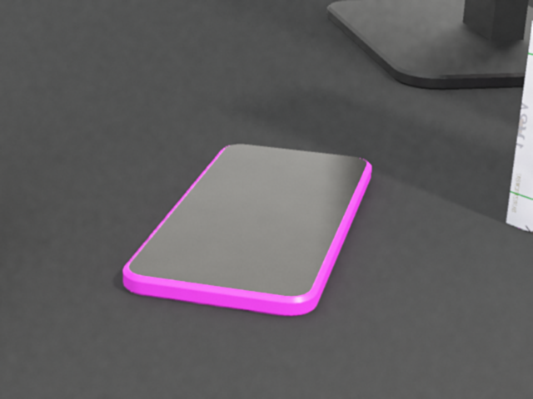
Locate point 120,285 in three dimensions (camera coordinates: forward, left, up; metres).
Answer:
(0.420, 0.057, -0.034)

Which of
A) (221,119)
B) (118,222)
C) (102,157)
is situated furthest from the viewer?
(221,119)

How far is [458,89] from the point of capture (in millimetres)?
681

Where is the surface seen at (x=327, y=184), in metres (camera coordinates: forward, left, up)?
(0.503, -0.029, 0.007)

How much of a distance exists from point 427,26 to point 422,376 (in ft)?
1.557

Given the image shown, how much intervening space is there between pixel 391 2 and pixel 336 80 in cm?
20.0

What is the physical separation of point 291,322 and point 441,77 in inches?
12.62

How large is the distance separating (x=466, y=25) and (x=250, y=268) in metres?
0.443

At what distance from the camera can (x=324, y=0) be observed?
91.3cm

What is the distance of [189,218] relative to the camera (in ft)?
1.516

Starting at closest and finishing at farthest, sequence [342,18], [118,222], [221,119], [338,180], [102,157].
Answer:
[118,222] < [338,180] < [102,157] < [221,119] < [342,18]

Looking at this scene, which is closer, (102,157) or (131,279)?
(131,279)

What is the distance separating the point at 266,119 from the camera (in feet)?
2.017

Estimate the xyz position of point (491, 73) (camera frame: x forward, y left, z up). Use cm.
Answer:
(68.2, -14.4, 8.1)

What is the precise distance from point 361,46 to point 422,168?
0.230 meters

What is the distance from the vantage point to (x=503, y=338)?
0.391 meters

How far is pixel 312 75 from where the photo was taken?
0.701m

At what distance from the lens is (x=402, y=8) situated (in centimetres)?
84.8

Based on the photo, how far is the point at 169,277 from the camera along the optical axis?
410 millimetres

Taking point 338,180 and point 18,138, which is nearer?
point 338,180

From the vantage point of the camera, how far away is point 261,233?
44.9 cm

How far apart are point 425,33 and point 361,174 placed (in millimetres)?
289
